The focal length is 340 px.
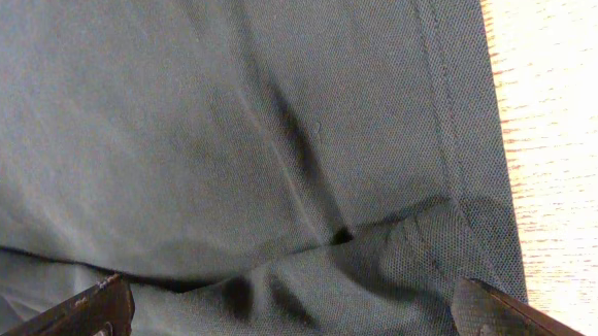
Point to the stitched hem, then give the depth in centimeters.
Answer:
[439, 99], 11.6 centimeters

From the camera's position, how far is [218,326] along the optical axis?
0.572ft

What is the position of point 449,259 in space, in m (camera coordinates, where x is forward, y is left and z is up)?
(0.119, -0.054, -0.033)

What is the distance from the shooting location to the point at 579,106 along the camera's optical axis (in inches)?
4.01

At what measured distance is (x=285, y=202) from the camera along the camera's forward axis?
0.493 feet

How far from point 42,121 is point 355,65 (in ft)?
0.717

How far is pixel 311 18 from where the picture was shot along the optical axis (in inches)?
5.15

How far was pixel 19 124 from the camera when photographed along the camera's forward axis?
23.9cm

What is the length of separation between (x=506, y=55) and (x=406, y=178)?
0.052 m

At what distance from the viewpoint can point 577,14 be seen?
9.9cm

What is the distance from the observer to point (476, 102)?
11.1cm

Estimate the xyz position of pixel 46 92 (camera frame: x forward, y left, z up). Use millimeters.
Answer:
(218, 165, 50)

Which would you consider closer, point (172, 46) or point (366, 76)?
point (366, 76)

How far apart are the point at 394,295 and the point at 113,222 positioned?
171 mm

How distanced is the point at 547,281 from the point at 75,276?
0.917 ft

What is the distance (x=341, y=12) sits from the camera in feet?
0.412

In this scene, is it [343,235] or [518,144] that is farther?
[343,235]

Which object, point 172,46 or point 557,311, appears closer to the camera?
point 557,311
